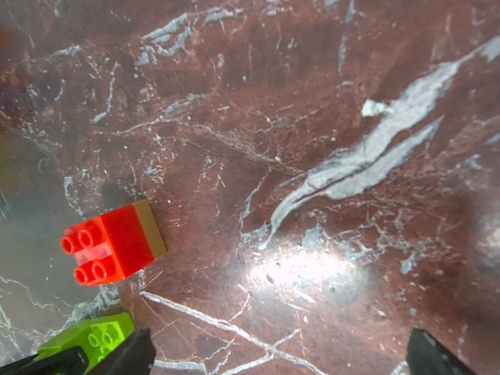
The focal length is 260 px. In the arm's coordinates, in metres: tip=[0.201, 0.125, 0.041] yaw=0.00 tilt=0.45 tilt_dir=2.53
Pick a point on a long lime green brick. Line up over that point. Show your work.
Long lime green brick: at (99, 334)
Where the gripper would land: (306, 290)
Offset right in the image ~ -0.141 m
Offset up in the image ~ -0.058 m
Image right, in the arm's axes = (cos(yaw), sin(yaw)) = (cos(0.00), sin(0.00)) = (1.000, 0.000)
Image up, in the arm's axes = (-sin(yaw), cos(yaw)) = (0.000, 1.000)
Move = offset right * image right + offset up * image up = -0.141 * (1.000, 0.000) + (-0.058) * (0.000, 1.000) = (-0.141, -0.058) m
New position = tip + move = (0.201, 0.125) + (-0.141, -0.058) = (0.060, 0.067) m
Length of the move = sqrt((-0.141)**2 + (-0.058)**2) = 0.152 m
Already lined up (within 0.02 m)? 0.152 >= 0.02, so no
